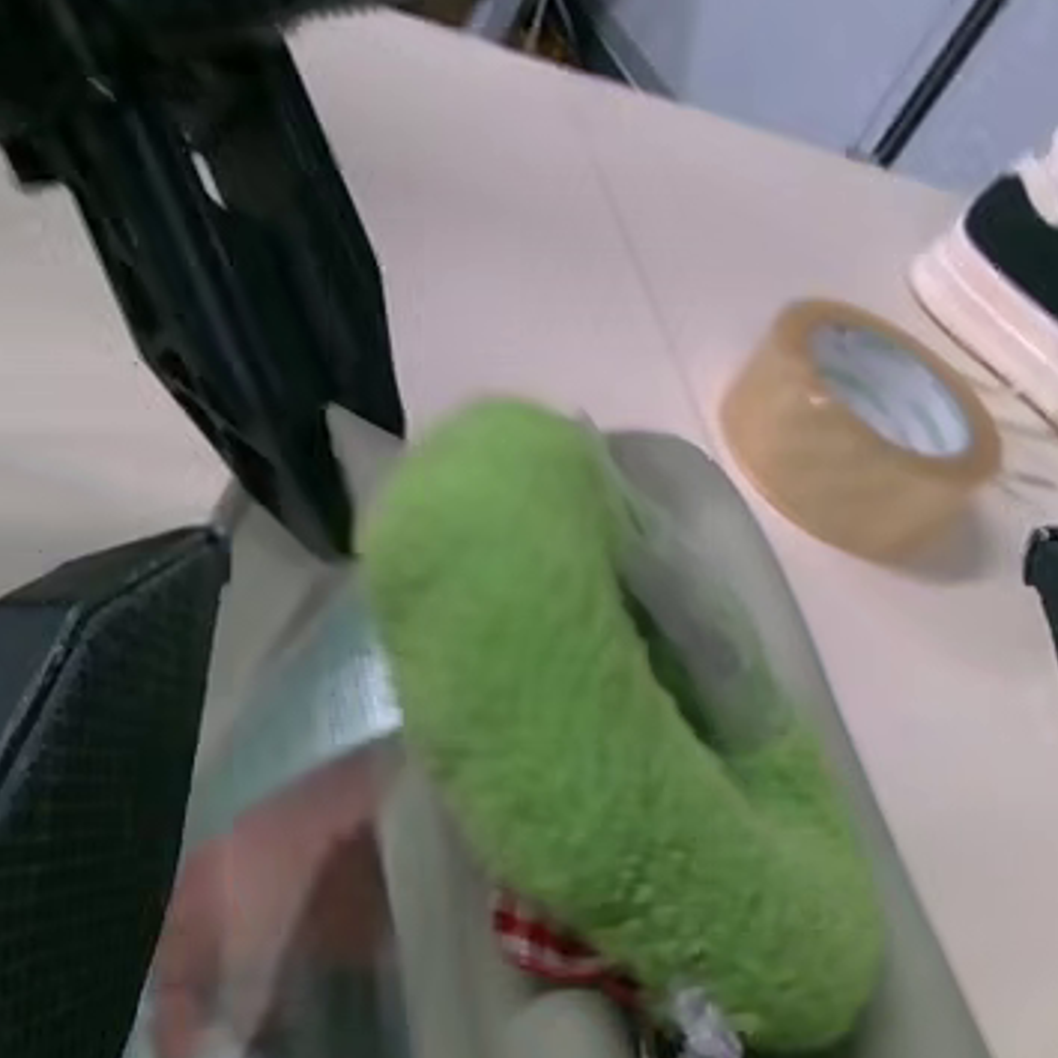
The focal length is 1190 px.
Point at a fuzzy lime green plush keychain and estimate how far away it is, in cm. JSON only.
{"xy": [593, 715], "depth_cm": 9.2}
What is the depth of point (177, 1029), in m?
0.18
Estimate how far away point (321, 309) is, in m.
0.17
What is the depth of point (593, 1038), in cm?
9.7
